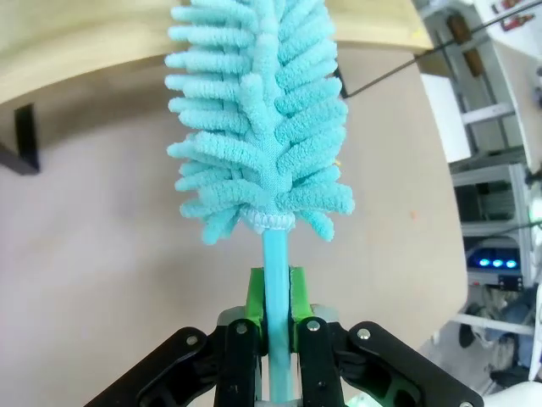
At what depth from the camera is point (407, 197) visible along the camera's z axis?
0.449m

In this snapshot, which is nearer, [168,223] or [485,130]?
[168,223]

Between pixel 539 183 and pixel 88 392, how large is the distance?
1.716 m

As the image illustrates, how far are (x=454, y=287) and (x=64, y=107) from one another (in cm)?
66.1

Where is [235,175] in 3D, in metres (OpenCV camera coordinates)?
(-0.013, -0.012, 0.110)

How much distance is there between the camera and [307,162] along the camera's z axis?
110 millimetres

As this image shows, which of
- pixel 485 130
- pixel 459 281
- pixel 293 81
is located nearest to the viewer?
pixel 293 81

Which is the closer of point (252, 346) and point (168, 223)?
point (252, 346)

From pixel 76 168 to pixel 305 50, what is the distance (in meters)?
0.264

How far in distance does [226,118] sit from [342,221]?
311 millimetres

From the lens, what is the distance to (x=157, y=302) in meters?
0.295

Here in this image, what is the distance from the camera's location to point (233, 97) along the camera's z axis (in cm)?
10.6

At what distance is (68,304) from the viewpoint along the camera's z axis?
10.06 inches

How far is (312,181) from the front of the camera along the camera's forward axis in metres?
0.116

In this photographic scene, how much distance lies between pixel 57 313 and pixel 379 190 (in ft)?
1.429

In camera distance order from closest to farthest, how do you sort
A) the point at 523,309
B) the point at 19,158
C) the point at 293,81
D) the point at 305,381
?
the point at 305,381
the point at 293,81
the point at 19,158
the point at 523,309

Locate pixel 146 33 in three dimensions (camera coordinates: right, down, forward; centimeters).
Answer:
(-7.2, -10.1, 14.7)

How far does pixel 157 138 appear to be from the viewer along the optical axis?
0.303 m

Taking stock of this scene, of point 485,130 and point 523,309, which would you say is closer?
point 523,309

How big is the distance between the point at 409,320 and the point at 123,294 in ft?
1.376

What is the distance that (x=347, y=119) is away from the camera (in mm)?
406

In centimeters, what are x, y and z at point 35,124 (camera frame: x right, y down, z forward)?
(-24.7, -8.8, 24.6)

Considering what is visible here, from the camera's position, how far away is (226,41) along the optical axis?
4.18 inches
